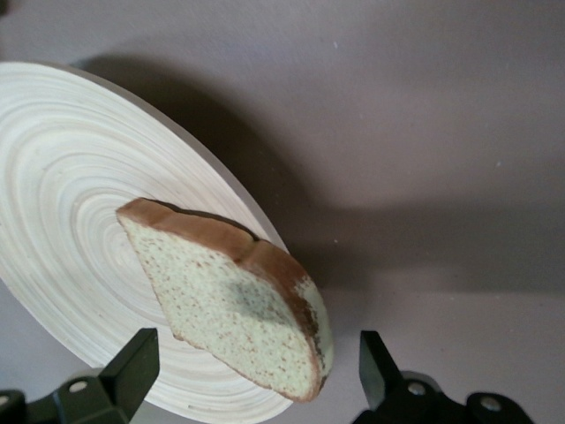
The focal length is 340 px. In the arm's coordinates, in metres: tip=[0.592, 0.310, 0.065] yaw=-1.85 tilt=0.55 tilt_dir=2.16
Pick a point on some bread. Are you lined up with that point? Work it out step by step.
Bread: at (239, 301)
Spot straight below the gripper: (267, 328)
Error right in the picture ~ -0.016 m
Error up in the picture ~ 0.010 m
Picture right, in the arm's axes = (cos(yaw), sin(yaw)) = (cos(-1.85), sin(-1.85)) = (-0.276, -0.961)
Picture up, in the arm's axes = (-sin(yaw), cos(yaw)) = (0.961, -0.276)
Move = error right * picture right + error up * picture up = -0.016 * (-0.276, -0.961) + 0.010 * (0.961, -0.276) = (0.014, 0.013) m
Target = tip + move = (0.592, 0.310) + (0.014, 0.013) = (0.606, 0.323) m
Distance to move = sqrt(0.014**2 + 0.013**2) = 0.019 m
Lined up (within 0.02 m)? 0.019 < 0.02, so yes
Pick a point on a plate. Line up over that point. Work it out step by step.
Plate: at (71, 222)
Spot straight below the gripper: (267, 328)
Error right in the picture ~ -0.185 m
Error up in the picture ~ -0.004 m
Picture right, in the arm's axes = (cos(yaw), sin(yaw)) = (cos(-1.85), sin(-1.85)) = (-0.276, -0.961)
Picture up, in the arm's axes = (-sin(yaw), cos(yaw)) = (0.961, -0.276)
Move = error right * picture right + error up * picture up = -0.185 * (-0.276, -0.961) + (-0.004) * (0.961, -0.276) = (0.047, 0.179) m
Target = tip + move = (0.592, 0.310) + (0.047, 0.179) = (0.639, 0.489) m
Distance to move = sqrt(0.047**2 + 0.179**2) = 0.185 m
Lined up before the move (within 0.02 m)? 0.185 >= 0.02, so no
